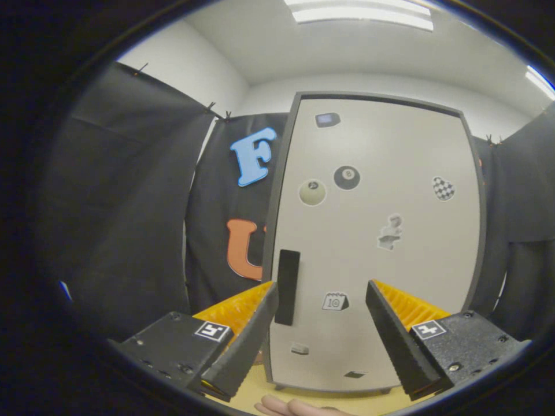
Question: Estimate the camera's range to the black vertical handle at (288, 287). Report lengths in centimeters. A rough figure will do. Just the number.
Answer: 27

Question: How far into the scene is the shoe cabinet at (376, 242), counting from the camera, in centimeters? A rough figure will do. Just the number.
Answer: 25

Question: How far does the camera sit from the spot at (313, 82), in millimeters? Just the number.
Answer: 1490

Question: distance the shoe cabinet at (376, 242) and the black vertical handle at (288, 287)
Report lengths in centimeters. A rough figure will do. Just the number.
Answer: 16

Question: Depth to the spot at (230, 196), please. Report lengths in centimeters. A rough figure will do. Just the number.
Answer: 113

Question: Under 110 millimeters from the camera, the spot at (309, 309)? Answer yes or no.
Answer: no

